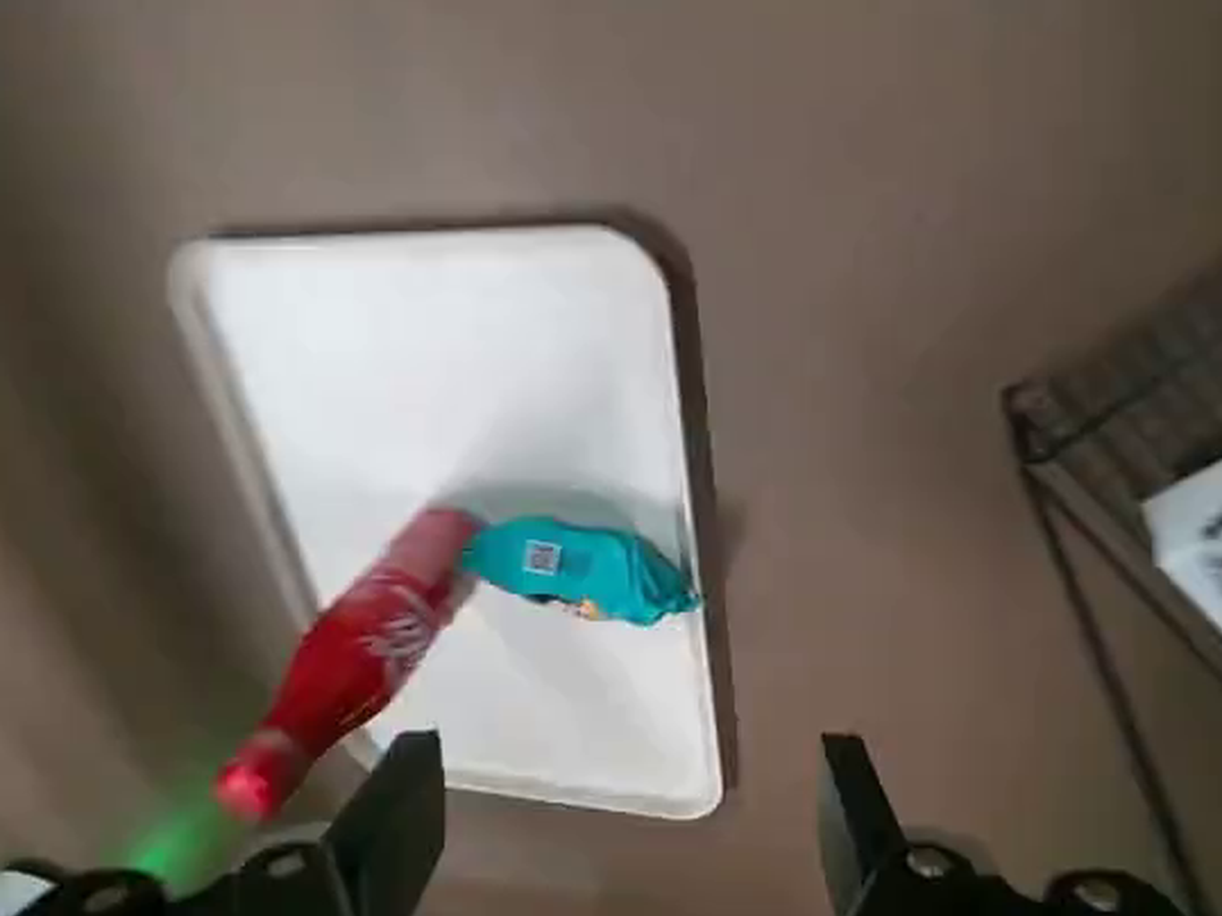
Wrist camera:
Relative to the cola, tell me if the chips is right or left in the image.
right
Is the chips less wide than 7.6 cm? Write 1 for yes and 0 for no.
1
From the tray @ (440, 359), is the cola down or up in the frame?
down
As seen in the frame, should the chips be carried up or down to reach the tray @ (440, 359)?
up
